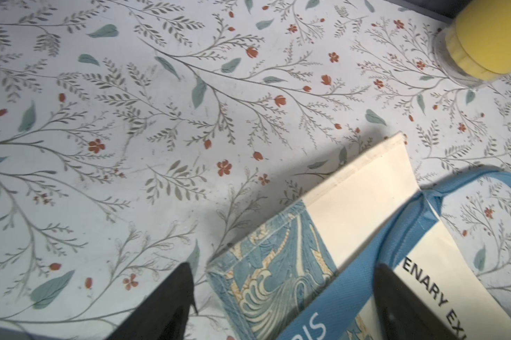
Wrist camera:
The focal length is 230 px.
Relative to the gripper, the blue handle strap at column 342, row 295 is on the right.
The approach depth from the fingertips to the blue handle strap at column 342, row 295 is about 0.069 m.
